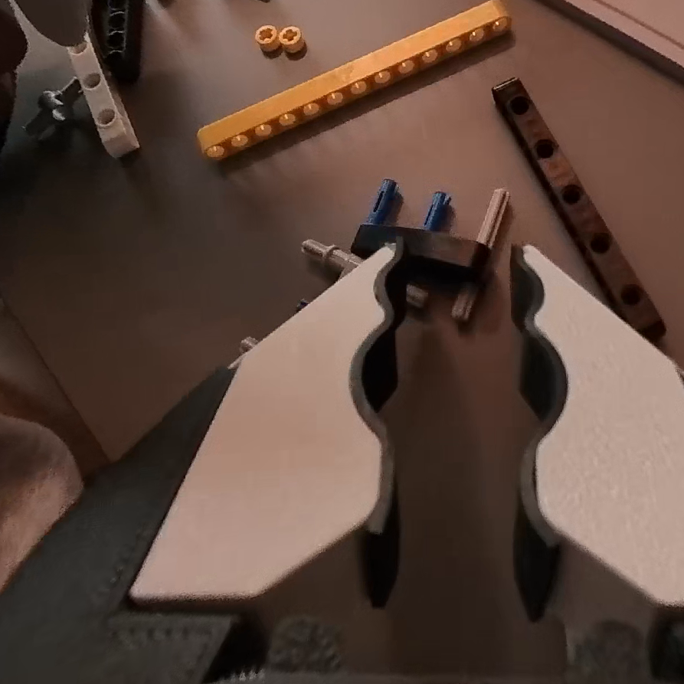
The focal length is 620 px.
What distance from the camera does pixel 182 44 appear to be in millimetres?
218

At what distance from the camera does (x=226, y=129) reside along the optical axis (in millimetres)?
193

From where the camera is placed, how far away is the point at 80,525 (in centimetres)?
7.9

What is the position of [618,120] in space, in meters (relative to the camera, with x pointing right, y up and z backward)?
(0.081, 0.065, -0.163)

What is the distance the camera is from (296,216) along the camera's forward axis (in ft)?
0.61

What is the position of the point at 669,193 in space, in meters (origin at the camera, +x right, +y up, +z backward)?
(0.091, 0.042, -0.153)

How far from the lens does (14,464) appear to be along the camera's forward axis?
17.6 cm

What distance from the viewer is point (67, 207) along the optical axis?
213 millimetres

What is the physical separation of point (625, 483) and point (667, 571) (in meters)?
0.01

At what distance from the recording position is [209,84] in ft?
0.69

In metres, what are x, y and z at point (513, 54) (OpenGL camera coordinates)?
(0.054, 0.090, -0.178)

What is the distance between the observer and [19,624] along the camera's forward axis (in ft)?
0.23

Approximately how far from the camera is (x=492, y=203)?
0.16 metres
